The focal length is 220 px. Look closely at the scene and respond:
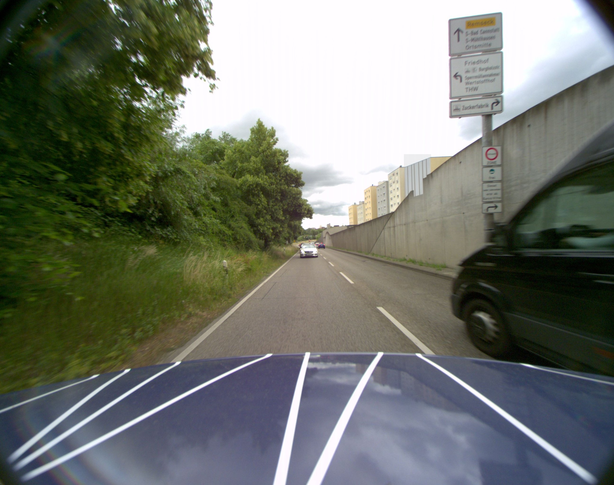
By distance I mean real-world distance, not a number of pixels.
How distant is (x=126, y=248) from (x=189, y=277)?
2231 mm

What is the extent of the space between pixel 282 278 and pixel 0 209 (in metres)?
8.36

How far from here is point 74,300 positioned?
10.4 feet

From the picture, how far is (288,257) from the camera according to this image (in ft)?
81.2

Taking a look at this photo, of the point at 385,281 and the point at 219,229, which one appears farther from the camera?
the point at 219,229

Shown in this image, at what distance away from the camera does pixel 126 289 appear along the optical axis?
4.33 metres

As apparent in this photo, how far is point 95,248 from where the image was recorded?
5563 millimetres

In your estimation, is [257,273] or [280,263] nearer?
[257,273]

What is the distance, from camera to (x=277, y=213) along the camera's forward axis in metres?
19.4

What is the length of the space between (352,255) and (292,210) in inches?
332

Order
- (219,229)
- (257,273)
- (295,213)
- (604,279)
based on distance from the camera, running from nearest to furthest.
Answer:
1. (604,279)
2. (257,273)
3. (219,229)
4. (295,213)

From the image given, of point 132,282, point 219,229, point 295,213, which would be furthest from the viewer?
point 295,213

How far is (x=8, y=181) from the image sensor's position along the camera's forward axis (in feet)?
8.44

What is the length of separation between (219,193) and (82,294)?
1365cm

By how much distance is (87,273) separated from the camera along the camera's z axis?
4.16 metres

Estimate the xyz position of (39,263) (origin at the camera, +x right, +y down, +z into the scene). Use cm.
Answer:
(-476, 32, 382)

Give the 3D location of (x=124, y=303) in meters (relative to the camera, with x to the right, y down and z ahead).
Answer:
(-3.23, 1.03, 3.81)

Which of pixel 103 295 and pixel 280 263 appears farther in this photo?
pixel 280 263

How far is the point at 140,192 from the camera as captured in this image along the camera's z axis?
17.5 ft

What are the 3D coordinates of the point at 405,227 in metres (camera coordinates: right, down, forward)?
(6.04, -1.08, 13.35)

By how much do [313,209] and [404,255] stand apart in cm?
1037

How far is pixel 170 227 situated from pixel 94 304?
5.82 m

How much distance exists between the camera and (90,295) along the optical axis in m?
3.79
